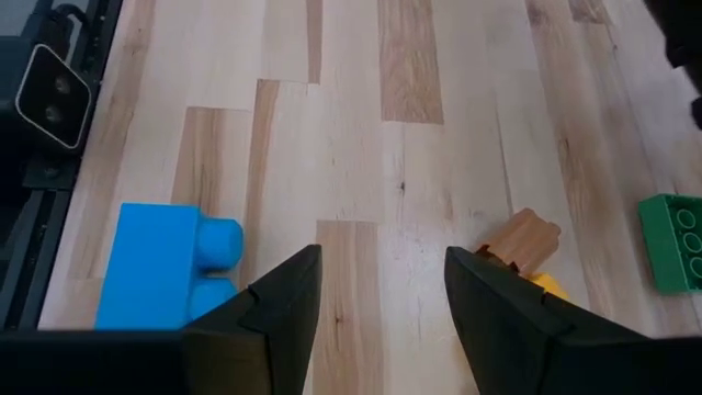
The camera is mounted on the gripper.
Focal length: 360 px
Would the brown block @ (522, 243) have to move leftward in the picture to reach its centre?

yes

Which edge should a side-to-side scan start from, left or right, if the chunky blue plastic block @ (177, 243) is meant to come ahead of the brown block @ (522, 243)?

left

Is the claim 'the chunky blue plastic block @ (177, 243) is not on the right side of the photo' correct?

yes

